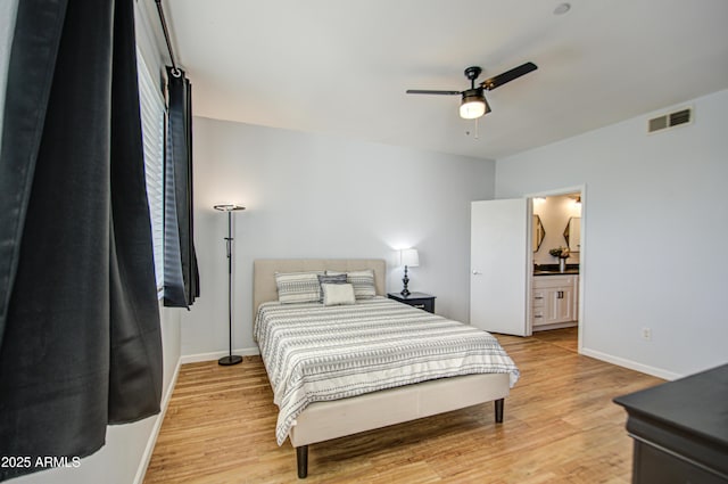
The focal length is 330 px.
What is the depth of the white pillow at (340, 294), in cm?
364.1
